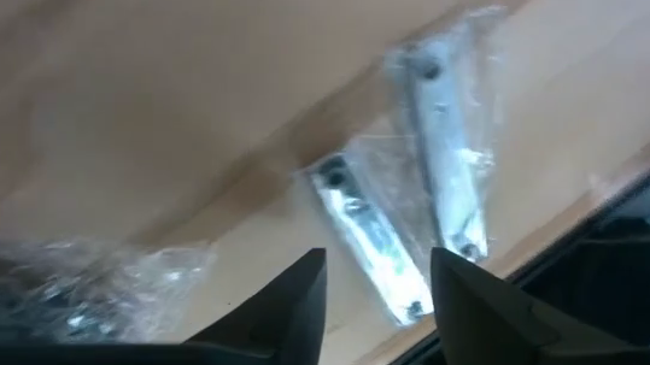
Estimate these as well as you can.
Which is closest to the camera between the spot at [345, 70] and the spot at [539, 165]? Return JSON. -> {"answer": "spot at [345, 70]"}
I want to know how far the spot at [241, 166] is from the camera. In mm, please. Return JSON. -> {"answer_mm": 99}
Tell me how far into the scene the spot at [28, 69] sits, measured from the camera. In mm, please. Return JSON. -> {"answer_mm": 72}
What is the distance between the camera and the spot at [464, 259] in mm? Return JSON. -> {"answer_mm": 95}
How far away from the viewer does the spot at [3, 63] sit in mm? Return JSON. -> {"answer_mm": 70}
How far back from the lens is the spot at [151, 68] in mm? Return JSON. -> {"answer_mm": 80}
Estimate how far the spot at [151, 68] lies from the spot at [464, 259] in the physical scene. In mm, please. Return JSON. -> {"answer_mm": 82}
